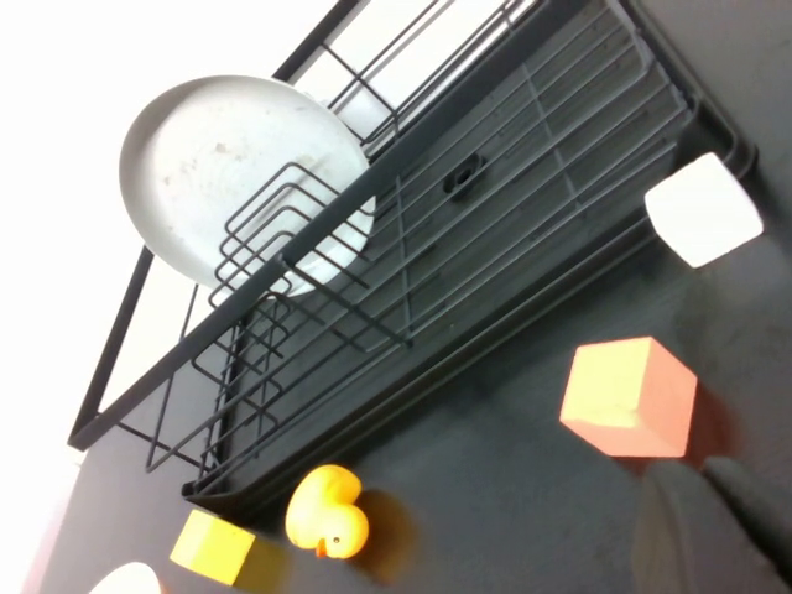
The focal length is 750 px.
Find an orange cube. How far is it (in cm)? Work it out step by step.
Pixel: (624, 395)
Opposite edges: (565, 386), (693, 407)
Apparent size = sqrt((693 - 565)**2 + (407 - 386)**2) = 130 px
Real size ~ 5.4 cm
Distance = focal length * real size / apparent size = 750 * 5.4 / 130 = 31.2 cm
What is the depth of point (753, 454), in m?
0.30
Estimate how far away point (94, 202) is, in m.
0.77
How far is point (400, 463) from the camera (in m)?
0.45
